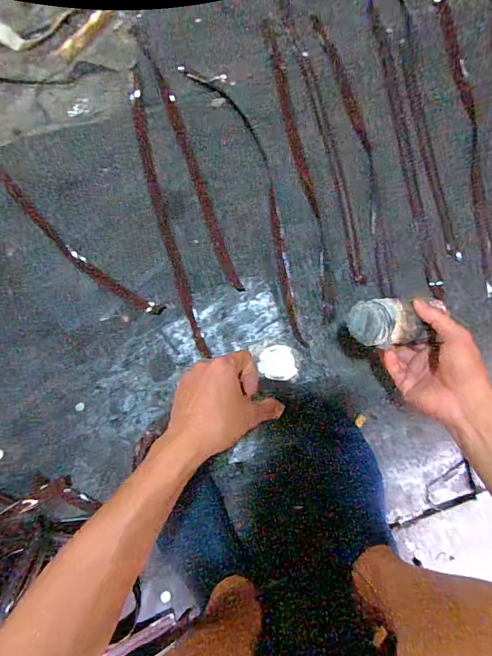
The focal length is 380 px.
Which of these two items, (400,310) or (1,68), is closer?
(400,310)

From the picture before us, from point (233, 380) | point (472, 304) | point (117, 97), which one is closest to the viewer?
point (233, 380)

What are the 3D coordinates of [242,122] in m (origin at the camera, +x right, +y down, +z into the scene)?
(-0.006, -0.311, 0.579)

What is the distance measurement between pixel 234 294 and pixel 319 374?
0.548 ft

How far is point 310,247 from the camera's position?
21.93 inches

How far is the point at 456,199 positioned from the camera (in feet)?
1.797

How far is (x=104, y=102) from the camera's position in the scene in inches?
24.12

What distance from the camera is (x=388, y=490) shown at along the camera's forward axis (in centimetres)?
52.4

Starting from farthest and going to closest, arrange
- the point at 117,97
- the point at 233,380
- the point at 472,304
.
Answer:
the point at 117,97 → the point at 472,304 → the point at 233,380

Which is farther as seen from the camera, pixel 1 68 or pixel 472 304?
pixel 1 68

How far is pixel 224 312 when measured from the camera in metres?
0.546

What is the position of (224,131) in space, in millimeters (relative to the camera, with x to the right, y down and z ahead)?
(-33, -298, 580)

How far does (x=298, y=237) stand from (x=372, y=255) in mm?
109

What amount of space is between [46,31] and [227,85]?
1.083 ft

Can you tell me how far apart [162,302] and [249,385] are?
193 mm

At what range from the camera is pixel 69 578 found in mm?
290

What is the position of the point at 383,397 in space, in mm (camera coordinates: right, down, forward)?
(194, 98, 539)

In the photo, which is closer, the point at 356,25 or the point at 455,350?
the point at 455,350

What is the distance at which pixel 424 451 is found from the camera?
1.741 ft

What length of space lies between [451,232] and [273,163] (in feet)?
0.904

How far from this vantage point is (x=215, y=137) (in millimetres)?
580

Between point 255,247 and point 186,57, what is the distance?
1.084 ft

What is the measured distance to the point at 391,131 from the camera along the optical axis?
56.2 cm
